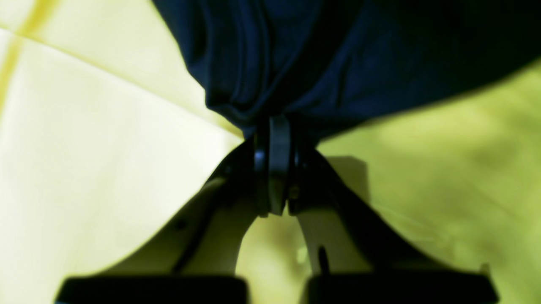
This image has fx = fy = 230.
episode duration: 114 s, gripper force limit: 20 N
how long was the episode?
114 s

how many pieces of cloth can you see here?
There is one piece of cloth.

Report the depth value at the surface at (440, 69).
112 millimetres

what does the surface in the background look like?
It's a pale, yellowish surface with a greener area on the right.

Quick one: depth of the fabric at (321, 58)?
121 millimetres

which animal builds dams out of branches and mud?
the beaver

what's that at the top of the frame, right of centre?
dark navy fabric

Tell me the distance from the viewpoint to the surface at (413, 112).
114 millimetres

